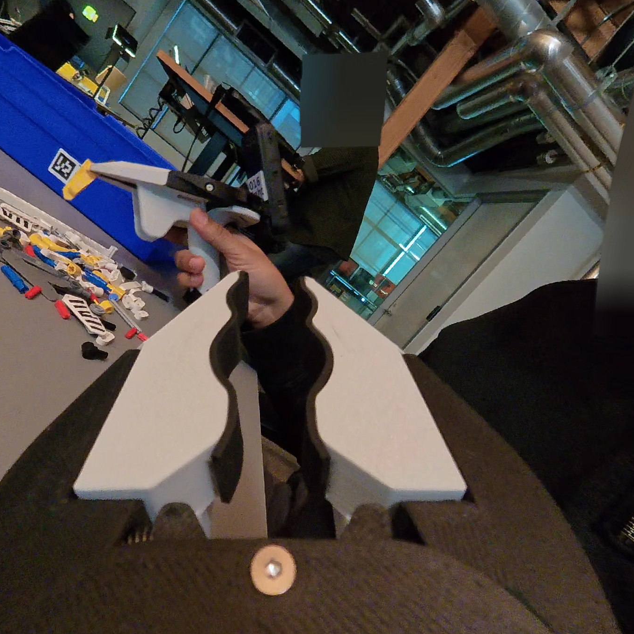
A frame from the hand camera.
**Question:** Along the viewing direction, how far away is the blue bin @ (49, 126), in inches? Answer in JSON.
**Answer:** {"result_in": 15.4}

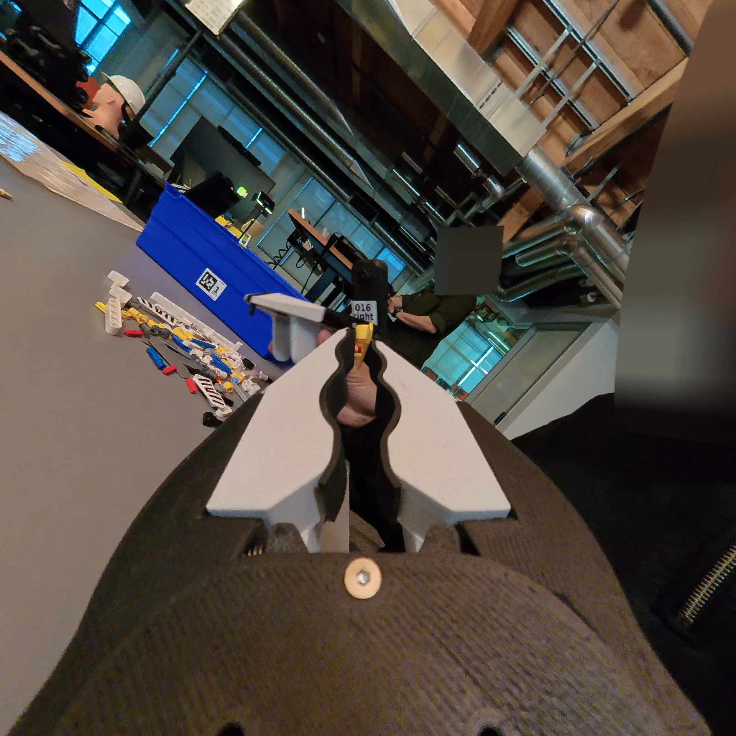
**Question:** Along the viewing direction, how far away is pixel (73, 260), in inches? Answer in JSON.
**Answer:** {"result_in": 11.1}

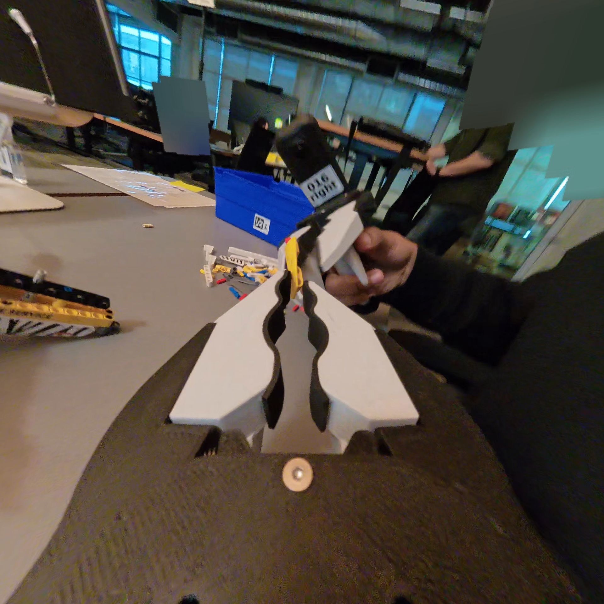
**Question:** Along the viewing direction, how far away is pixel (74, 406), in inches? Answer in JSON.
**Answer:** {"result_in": 6.3}

